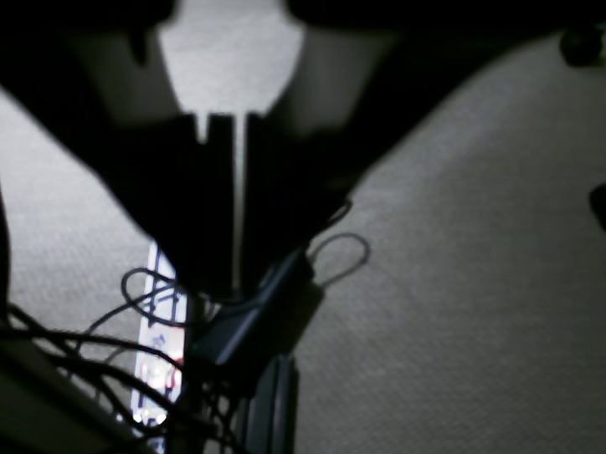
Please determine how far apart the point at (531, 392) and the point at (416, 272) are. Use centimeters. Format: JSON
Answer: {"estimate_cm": 18.0}
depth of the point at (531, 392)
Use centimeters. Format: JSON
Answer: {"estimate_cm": 57.4}
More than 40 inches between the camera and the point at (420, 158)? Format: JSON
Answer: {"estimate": false}
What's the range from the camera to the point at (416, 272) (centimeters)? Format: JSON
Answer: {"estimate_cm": 65.9}
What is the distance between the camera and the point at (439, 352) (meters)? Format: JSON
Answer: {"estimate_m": 0.591}
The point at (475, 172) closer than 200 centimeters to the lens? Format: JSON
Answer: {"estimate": true}
